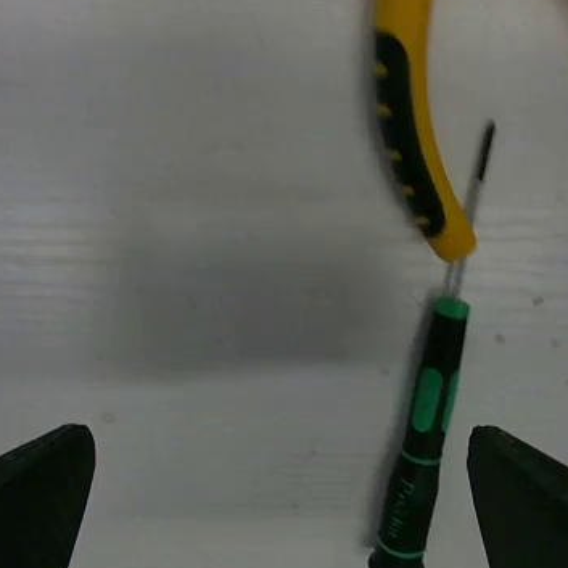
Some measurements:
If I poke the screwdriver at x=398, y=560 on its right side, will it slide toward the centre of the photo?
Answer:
yes
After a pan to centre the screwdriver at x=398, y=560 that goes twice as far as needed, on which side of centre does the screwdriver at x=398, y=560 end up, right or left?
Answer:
left
